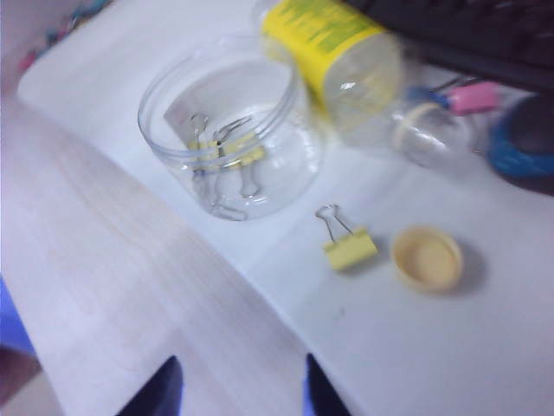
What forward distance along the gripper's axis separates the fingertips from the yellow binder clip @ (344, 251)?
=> About 10.5 cm.
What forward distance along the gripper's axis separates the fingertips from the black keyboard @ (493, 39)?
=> About 20.4 cm.
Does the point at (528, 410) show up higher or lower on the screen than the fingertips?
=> Lower.
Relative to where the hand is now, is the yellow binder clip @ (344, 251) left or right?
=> Right.
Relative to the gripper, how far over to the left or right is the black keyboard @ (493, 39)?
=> Right: 13.6 cm.
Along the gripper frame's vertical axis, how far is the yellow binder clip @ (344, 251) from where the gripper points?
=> Down: 4.8 cm.
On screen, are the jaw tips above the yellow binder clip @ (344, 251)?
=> No.
